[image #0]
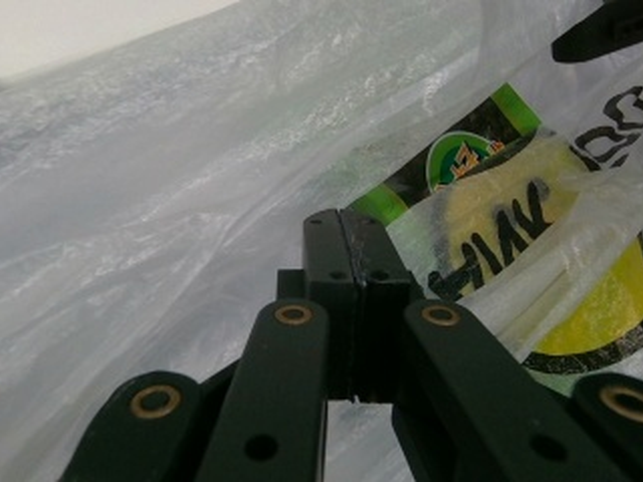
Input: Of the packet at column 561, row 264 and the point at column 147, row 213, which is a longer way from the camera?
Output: The packet at column 561, row 264
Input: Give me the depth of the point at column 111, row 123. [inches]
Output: About 4.6 inches
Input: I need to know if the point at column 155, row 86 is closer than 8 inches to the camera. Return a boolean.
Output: True
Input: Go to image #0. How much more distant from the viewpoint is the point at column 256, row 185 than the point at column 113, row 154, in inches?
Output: About 1.1 inches
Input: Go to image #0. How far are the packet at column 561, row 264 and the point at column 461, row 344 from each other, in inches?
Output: About 3.5 inches
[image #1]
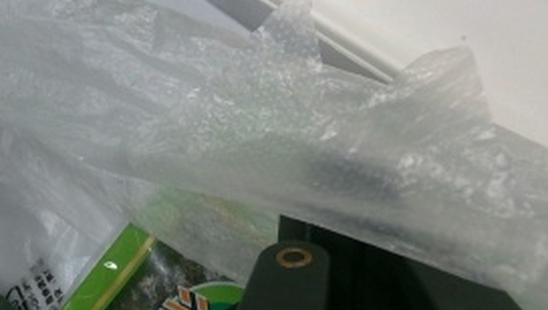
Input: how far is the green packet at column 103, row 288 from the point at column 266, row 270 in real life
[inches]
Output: About 3.6 inches
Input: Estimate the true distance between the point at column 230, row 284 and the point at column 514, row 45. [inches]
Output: About 4.9 inches
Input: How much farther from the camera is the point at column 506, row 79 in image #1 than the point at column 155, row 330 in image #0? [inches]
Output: 1.7 inches
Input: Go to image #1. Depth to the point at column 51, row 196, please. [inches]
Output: About 7.0 inches
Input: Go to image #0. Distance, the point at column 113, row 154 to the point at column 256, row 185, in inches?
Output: About 1.8 inches
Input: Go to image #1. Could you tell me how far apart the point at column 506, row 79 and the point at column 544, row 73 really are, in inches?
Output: About 0.5 inches
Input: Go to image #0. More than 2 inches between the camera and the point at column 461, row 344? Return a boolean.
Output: True
